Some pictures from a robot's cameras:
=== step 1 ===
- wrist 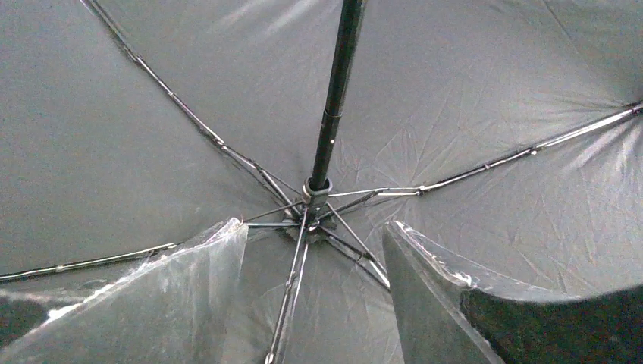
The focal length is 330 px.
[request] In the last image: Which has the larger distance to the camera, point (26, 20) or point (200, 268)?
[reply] point (26, 20)
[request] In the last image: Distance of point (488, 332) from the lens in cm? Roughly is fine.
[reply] 6
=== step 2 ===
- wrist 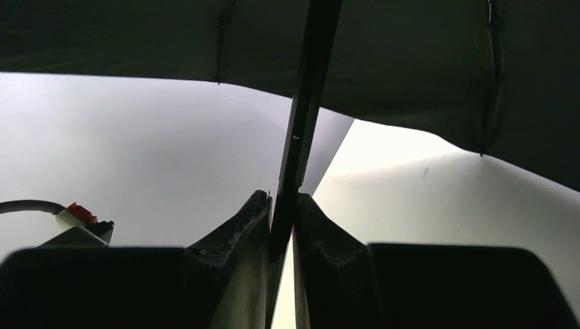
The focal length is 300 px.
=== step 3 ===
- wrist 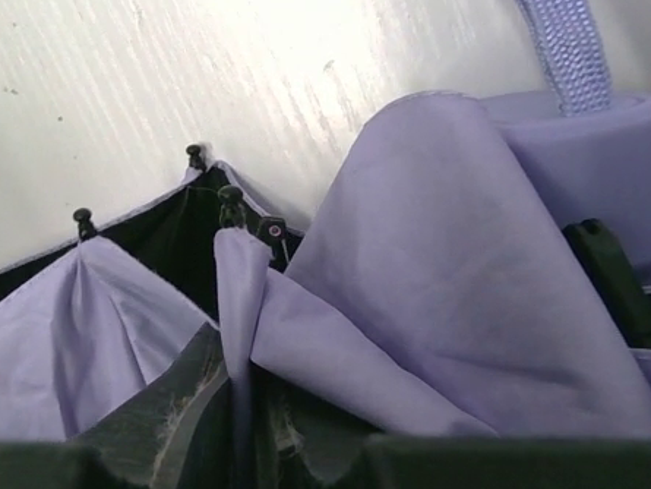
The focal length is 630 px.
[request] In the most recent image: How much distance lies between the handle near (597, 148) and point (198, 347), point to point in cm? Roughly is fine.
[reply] 8
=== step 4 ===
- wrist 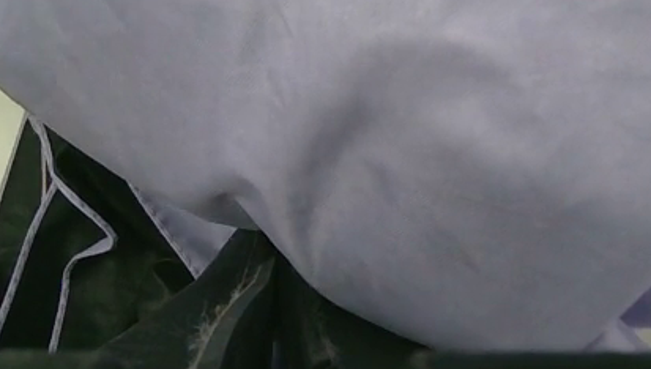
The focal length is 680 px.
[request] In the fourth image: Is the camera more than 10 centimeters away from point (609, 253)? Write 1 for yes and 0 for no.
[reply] 0
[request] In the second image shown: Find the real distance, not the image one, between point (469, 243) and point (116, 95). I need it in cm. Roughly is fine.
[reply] 64
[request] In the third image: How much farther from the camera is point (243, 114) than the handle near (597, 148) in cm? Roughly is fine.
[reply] 4
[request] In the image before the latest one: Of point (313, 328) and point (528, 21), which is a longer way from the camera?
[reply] point (528, 21)
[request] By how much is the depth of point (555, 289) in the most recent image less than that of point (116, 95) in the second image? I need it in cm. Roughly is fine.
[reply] 47
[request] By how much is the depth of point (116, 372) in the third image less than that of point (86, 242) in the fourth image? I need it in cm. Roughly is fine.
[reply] 3
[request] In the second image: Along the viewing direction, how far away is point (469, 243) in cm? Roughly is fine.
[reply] 39
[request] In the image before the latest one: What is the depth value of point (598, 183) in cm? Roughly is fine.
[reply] 12
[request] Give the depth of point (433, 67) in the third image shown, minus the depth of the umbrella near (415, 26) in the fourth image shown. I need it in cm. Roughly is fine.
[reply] 6
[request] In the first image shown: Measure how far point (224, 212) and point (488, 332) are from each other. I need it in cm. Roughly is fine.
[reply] 28
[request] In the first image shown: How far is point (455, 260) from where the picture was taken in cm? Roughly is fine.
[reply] 10
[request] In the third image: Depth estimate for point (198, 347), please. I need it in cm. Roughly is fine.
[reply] 12
